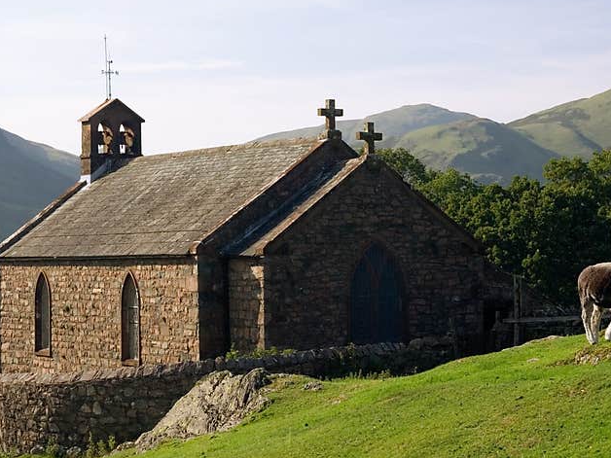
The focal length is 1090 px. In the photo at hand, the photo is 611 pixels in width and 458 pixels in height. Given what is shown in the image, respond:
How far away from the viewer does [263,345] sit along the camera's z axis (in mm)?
30066

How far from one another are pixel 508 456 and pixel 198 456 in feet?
22.3

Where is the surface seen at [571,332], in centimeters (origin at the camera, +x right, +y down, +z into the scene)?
(841, 326, 3404)

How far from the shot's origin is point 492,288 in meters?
35.8

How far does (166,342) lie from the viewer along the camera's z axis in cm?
3224

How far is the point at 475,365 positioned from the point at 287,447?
5.99 m

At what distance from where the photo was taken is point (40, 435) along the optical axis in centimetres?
2659

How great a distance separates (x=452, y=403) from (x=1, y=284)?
2520cm

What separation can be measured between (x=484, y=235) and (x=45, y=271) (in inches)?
660

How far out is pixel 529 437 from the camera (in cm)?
1643

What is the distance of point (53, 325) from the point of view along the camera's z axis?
37135 millimetres

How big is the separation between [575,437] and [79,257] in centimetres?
2295

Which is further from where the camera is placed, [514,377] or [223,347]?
[223,347]

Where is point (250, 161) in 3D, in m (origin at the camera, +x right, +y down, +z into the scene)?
(-1.84, -2.24, 36.47)

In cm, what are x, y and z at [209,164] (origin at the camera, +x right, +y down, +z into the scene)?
(-334, -224, 3812)

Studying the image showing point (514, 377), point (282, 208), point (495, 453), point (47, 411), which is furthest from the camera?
point (282, 208)

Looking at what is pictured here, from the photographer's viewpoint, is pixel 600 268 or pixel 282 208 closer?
pixel 600 268

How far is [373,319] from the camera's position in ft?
107

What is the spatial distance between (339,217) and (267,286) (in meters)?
3.38

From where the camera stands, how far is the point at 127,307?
3387cm

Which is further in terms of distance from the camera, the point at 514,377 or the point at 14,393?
the point at 14,393

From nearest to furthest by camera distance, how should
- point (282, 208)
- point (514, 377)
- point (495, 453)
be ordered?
point (495, 453)
point (514, 377)
point (282, 208)

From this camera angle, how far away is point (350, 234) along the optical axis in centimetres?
3225
